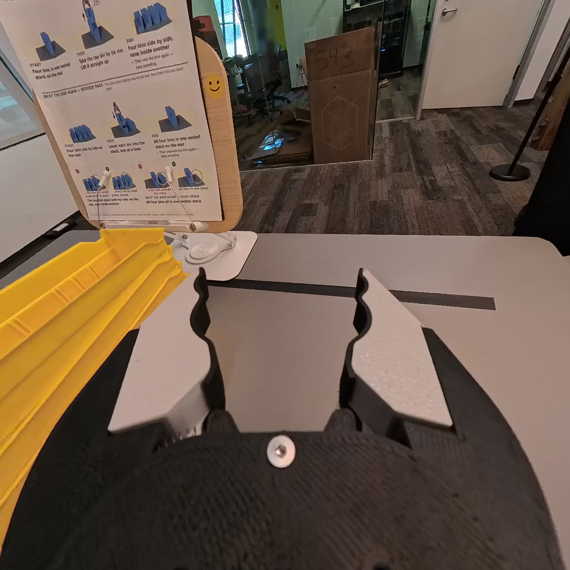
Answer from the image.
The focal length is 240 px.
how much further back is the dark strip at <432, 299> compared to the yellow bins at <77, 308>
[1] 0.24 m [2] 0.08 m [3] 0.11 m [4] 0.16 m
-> 4
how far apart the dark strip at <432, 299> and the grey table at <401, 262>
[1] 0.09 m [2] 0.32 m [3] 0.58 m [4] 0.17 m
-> 1
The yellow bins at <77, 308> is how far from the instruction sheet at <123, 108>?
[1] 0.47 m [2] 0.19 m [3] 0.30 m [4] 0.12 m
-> 3
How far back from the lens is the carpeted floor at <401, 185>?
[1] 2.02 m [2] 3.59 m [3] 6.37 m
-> 1
